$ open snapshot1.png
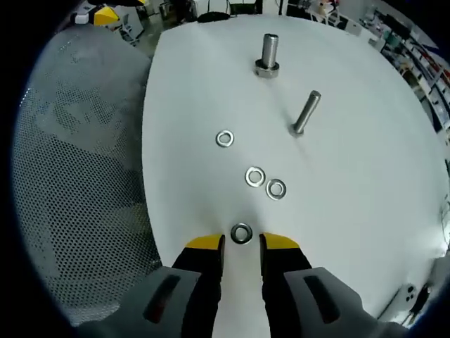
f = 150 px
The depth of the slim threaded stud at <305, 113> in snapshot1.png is twelve centimetres.
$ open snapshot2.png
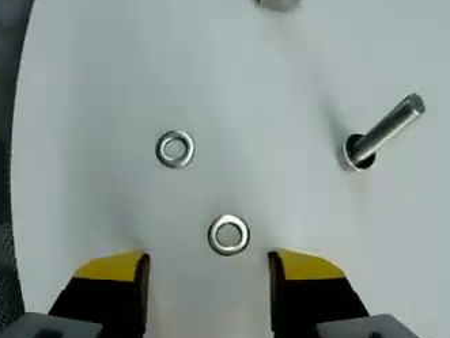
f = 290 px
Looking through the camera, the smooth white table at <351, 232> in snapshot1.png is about twelve centimetres away.
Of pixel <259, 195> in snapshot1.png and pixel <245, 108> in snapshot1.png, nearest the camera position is pixel <259, 195> in snapshot1.png.
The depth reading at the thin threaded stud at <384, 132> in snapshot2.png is eleven centimetres.
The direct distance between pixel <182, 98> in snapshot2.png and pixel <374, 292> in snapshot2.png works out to fifteen centimetres.
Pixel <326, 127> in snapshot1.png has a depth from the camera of sixteen centimetres.
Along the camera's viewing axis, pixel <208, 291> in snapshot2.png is thirteen centimetres out.
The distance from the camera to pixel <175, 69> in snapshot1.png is twenty centimetres.
